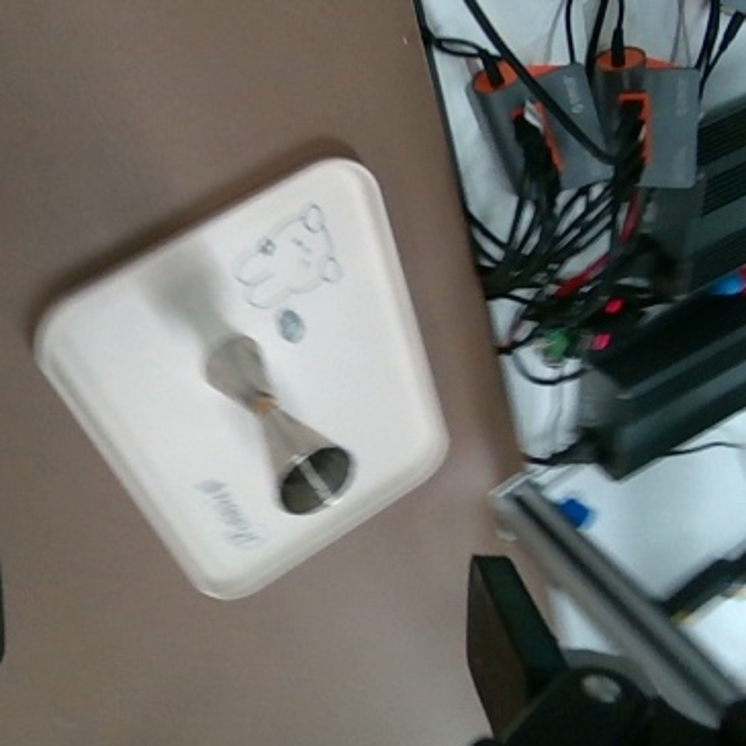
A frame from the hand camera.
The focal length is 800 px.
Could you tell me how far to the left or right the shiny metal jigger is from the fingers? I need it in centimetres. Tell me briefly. For the shiny metal jigger: 2.4 centimetres right.
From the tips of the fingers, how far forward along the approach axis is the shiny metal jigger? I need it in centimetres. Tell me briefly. Close to 25.2 centimetres.
